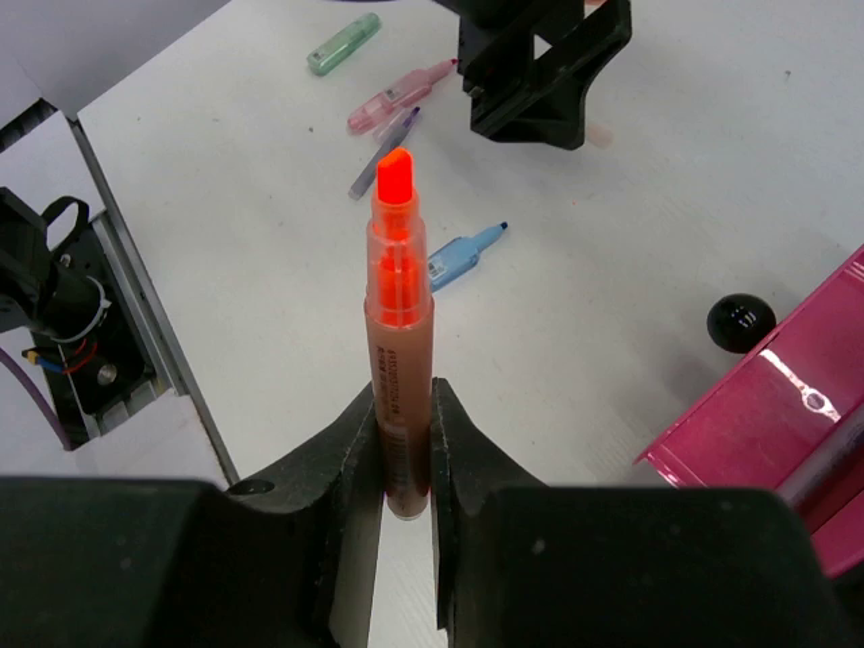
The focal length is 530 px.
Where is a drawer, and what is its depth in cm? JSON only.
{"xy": [791, 427], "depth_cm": 25.7}
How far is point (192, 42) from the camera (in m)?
0.609
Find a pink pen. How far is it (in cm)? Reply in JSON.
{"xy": [397, 91], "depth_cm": 48.7}
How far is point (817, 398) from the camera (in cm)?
25.8
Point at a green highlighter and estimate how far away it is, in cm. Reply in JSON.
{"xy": [342, 43], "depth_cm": 52.5}
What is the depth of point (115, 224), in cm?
54.3
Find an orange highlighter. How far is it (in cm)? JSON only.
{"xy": [394, 289], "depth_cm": 7.6}
